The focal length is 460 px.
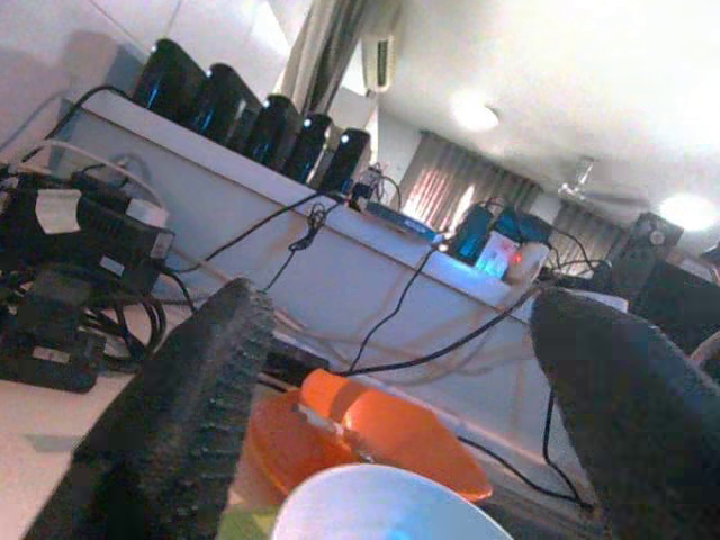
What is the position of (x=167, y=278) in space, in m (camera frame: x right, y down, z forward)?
(-0.260, 0.005, 0.604)

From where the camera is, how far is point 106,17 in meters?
0.593

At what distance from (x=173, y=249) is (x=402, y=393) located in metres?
0.365

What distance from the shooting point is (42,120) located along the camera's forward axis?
56.8cm

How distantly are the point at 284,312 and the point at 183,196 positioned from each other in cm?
20.7

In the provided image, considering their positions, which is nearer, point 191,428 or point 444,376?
point 191,428

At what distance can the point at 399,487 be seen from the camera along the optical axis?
297mm

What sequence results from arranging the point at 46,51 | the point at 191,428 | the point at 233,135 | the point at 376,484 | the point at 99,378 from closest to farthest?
the point at 191,428
the point at 376,484
the point at 99,378
the point at 46,51
the point at 233,135

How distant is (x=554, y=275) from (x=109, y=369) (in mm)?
549

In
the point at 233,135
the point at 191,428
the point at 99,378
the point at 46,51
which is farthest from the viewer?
the point at 233,135

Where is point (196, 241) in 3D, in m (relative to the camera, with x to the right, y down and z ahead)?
(-0.224, -0.045, 0.611)

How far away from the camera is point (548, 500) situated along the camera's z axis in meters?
0.605

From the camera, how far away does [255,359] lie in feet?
0.285

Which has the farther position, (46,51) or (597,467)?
(46,51)

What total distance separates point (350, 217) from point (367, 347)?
17.2 centimetres

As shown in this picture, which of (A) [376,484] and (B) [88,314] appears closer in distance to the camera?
(A) [376,484]

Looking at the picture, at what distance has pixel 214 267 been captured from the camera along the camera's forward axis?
61.2cm

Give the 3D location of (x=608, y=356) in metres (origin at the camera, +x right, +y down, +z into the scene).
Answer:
(0.041, 0.014, 0.077)

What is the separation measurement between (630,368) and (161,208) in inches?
23.05

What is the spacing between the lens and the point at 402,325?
1.987 feet

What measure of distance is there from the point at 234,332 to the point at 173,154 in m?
0.607

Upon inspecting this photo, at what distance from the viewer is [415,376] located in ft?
2.056

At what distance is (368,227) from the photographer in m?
0.596
